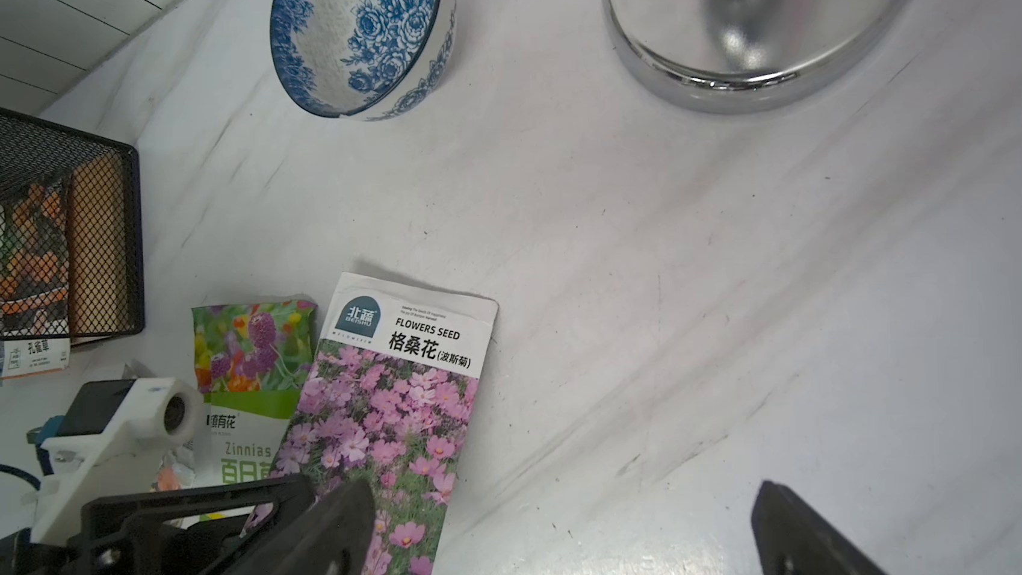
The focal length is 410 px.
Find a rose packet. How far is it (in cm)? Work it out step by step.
Location: (379, 422)
Opposite edges: (285, 436), (456, 477)
Apparent size = sqrt((456 - 285)^2 + (477 - 436)^2) = 176 px
Physical size: about 10.5 cm
Distance from the camera = focal length * physical size / apparent size = 410 * 10.5 / 176 = 24.5 cm
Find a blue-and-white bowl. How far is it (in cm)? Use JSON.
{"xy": [363, 1], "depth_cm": 26.3}
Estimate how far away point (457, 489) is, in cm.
24.7
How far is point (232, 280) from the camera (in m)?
0.32
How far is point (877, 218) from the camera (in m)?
0.18
